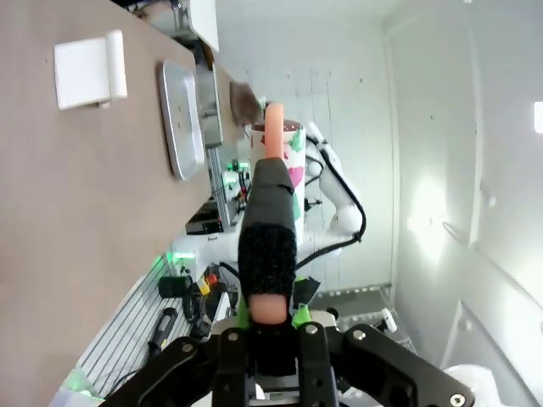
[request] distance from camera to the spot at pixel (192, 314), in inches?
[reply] 47.0
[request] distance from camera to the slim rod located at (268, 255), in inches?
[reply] 3.9
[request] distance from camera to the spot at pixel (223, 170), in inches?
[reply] 92.9
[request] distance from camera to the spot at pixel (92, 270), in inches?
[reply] 16.7
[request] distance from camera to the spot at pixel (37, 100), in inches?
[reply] 11.9
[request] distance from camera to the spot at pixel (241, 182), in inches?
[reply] 92.3
